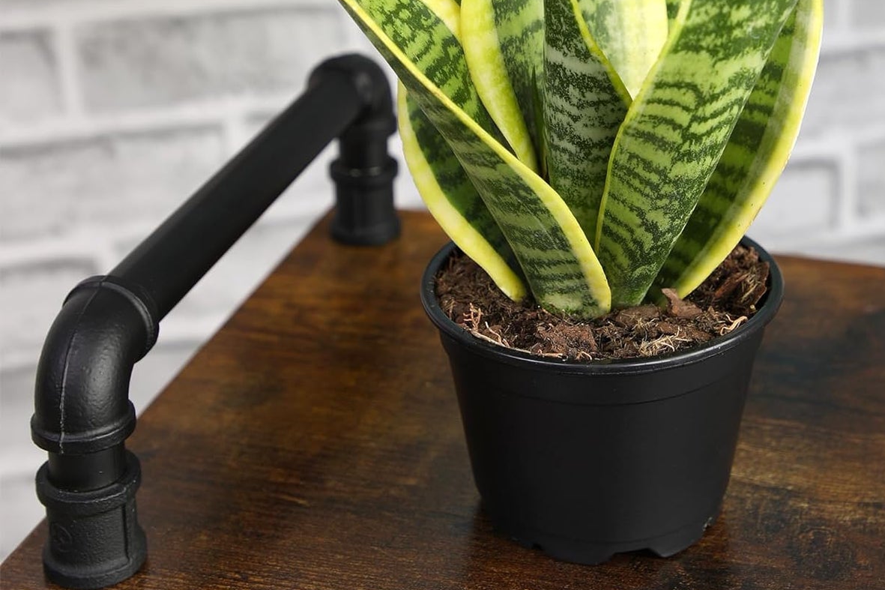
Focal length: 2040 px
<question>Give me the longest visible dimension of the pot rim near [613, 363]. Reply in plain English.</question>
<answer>I make the pot rim near [613, 363] about 11.1 cm.</answer>
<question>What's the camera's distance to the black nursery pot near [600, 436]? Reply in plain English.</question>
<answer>Roughly 68.7 cm from the viewpoint.</answer>
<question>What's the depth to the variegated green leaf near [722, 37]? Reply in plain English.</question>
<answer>It's roughly 62.3 cm from the lens.</answer>
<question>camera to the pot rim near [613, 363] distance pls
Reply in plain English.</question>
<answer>I'd estimate 66.6 cm.</answer>
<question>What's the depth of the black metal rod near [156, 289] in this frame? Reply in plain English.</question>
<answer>72.7 cm from the camera.</answer>
